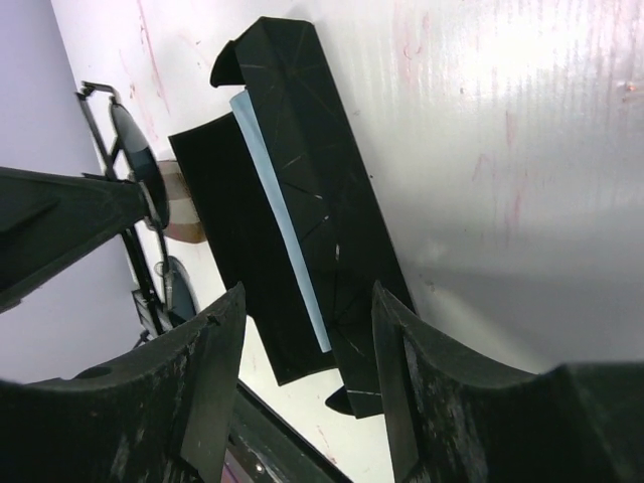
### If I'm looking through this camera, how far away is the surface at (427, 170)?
0.141 m

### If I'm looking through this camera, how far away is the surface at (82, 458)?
0.054 m

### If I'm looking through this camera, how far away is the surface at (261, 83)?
0.154 m

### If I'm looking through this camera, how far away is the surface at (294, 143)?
0.151 m

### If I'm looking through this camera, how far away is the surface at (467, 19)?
0.114 m

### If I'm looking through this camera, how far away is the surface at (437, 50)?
0.124 m

